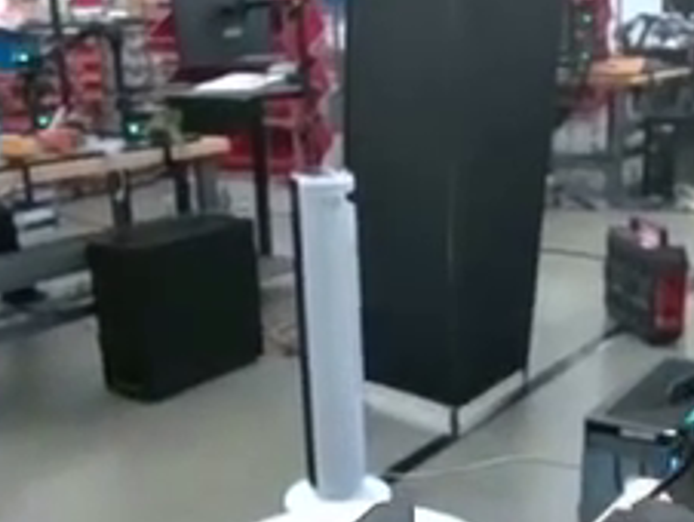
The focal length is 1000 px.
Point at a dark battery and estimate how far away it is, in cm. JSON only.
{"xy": [646, 265], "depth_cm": 424.5}
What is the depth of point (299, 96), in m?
4.920
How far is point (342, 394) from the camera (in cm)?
280.8
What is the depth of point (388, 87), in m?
3.269
